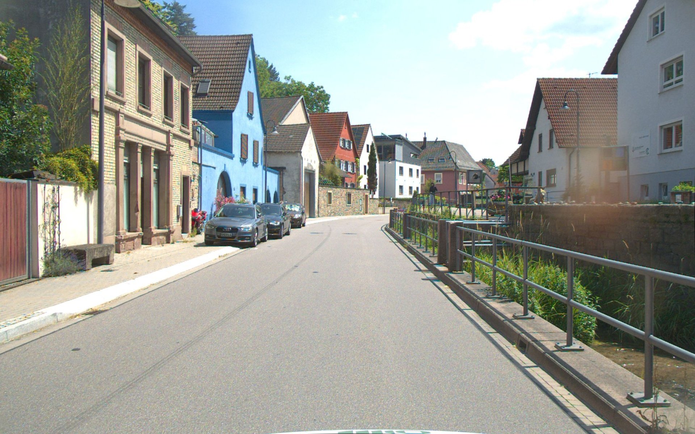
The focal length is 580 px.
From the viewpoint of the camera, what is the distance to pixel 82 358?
19.7 ft

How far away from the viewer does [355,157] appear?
7311cm

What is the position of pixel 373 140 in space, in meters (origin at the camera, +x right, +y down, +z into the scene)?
(2.72, -9.46, 79.36)

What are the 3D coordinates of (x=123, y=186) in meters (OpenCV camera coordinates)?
(-6.65, -0.75, 16.94)

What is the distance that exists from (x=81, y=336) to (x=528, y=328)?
544 centimetres

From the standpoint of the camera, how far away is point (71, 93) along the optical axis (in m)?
14.6

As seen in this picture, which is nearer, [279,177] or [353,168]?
[279,177]

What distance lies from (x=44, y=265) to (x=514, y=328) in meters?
9.69

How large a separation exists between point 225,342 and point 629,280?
7.30m

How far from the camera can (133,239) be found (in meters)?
17.9

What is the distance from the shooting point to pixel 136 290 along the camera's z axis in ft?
34.6

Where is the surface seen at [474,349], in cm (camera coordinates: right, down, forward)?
(143, 153, 691)

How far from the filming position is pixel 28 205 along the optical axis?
38.7 feet

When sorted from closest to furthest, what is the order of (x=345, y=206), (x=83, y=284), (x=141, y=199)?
(x=83, y=284) → (x=141, y=199) → (x=345, y=206)

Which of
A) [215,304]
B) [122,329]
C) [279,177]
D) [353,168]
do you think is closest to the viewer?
[122,329]

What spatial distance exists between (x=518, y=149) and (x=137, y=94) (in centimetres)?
4243

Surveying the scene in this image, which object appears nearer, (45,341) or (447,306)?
(45,341)

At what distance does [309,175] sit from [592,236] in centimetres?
4380

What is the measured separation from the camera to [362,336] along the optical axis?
7392 millimetres

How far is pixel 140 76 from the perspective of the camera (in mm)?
19361

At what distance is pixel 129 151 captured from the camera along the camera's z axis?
60.2ft

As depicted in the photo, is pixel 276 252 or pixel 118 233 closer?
pixel 118 233

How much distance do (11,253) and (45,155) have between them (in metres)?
3.48
